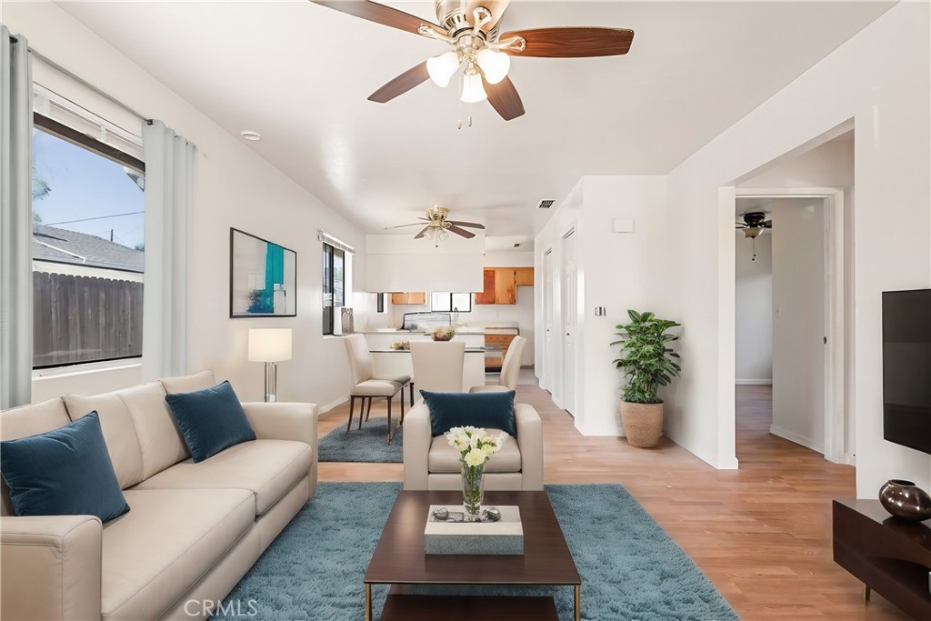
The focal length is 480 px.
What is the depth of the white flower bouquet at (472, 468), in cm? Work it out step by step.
Edges: (467, 425), (488, 517)
Real span: about 39.2 cm
Span in the image = sqrt((488 - 467)^2 + (517 - 425)^2) = 94 px
Distance from the camera = focal length * real span / span in the image = 480 * 39.2 / 94 = 200.2 cm
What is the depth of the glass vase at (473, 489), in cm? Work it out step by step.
Edges: (474, 465), (474, 519)
Real span: about 22.6 cm
Span in the image = 519 - 465 = 54 px
Distance from the camera = focal length * real span / span in the image = 480 * 22.6 / 54 = 200.9 cm
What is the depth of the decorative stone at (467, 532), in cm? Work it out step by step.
Edges: (424, 530), (523, 532)
Real span: about 37.2 cm
Span in the image = sqrt((523 - 424)^2 + (532 - 530)^2) = 99 px
Distance from the camera = focal length * real span / span in the image = 480 * 37.2 / 99 = 180.4 cm
